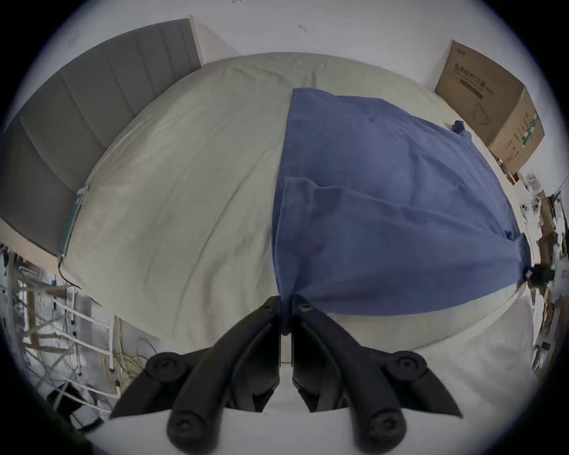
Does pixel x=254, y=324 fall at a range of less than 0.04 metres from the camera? no
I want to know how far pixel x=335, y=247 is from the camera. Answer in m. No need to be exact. 0.14 metres.
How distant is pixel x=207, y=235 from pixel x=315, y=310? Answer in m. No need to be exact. I'd say 0.12 metres.
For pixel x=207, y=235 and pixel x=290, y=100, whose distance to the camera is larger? Pixel x=290, y=100, it's more distant.
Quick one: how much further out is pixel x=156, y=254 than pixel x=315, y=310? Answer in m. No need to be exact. 0.05 metres, approximately.
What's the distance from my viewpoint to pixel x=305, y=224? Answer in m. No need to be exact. Somewhere near 0.15 metres.
